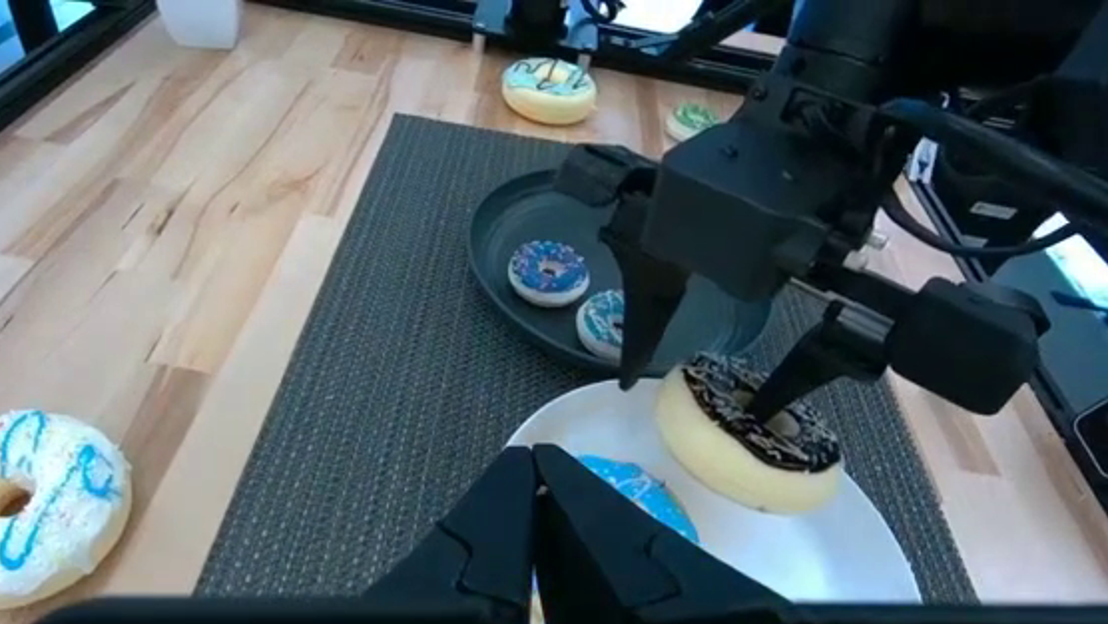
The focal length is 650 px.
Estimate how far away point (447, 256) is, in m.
0.43
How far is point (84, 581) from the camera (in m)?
0.26
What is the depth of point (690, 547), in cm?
7.0
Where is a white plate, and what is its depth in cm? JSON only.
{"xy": [824, 557], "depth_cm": 30.3}
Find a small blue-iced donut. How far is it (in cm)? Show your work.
Pixel: (549, 278)
Edges: (509, 274), (588, 274)
Apparent span = 588 − 509 = 79 px
Real span ≈ 5.0 cm
Depth = focal length × real span / apparent span = 650 × 5.0 / 79 = 41.1 cm
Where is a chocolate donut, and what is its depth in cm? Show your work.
Pixel: (766, 465)
Edges: (665, 380), (829, 496)
Apparent span = √((829 − 665)² + (496 − 380)²) = 201 px
Real span ≈ 7.8 cm
Depth = focal length × real span / apparent span = 650 × 7.8 / 201 = 25.2 cm
